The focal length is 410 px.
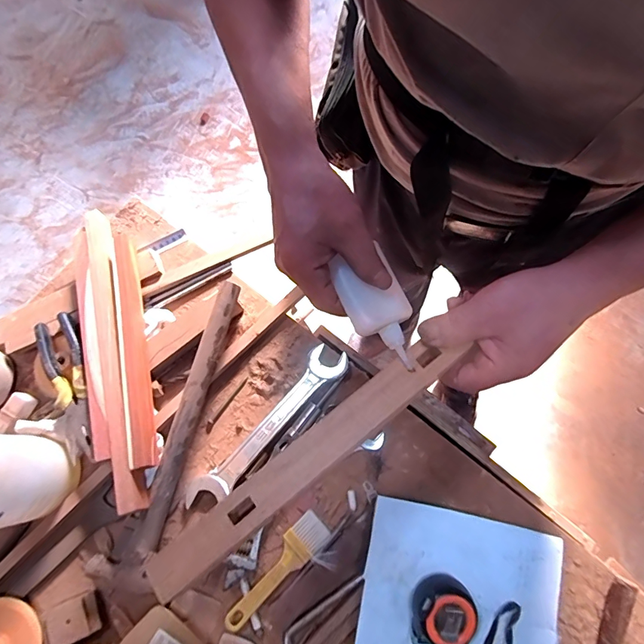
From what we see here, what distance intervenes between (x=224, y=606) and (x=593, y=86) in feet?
1.861

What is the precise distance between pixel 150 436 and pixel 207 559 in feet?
0.766

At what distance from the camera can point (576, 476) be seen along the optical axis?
108.3 centimetres

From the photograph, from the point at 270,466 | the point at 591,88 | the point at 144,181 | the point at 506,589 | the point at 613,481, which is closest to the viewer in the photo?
the point at 591,88

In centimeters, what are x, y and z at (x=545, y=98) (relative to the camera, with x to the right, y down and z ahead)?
(13.2, -13.2, 24.5)

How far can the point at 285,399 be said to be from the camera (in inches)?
20.43

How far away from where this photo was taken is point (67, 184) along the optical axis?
4.792 feet

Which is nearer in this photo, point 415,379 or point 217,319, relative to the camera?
point 415,379

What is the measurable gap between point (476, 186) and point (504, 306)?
0.385 ft

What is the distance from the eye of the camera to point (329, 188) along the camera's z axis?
11.81 inches

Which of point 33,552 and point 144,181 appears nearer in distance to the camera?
point 33,552

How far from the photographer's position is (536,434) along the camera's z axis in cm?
117.6

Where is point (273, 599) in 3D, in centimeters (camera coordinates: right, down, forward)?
(-5.5, 31.1, 46.5)

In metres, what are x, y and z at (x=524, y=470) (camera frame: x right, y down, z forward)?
(0.555, 0.407, 1.137)

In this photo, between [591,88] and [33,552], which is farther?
[33,552]

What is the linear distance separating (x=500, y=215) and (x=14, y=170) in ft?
5.638

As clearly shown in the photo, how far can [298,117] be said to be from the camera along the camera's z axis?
309 millimetres

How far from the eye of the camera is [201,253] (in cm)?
59.1

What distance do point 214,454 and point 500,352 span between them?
369 millimetres

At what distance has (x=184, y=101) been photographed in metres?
1.542

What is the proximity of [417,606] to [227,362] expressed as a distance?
0.342 meters

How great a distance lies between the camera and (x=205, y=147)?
1.469m

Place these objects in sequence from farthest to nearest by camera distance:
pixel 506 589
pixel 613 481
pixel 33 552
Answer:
pixel 613 481 → pixel 33 552 → pixel 506 589
